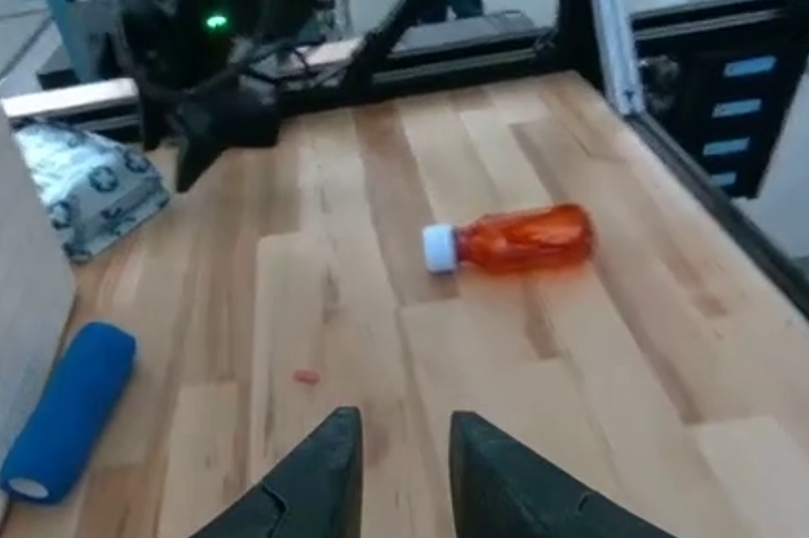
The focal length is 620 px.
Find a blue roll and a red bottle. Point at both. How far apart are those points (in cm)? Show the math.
Blue roll: at (54, 445), depth ≈ 32.4 cm
Red bottle: at (540, 237), depth ≈ 39.9 cm
Gap across the image ≈ 30.3 cm
Depth gap = 39.9 - 32.4 = 7.5 cm
Straight-line distance = sqrt(gap across the image^2 + depth gap^2) = sqrt(30.3^2 + 7.5^2) = 31.2 cm
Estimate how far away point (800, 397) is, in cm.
31.3
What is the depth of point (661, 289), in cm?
38.3
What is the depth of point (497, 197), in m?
0.480
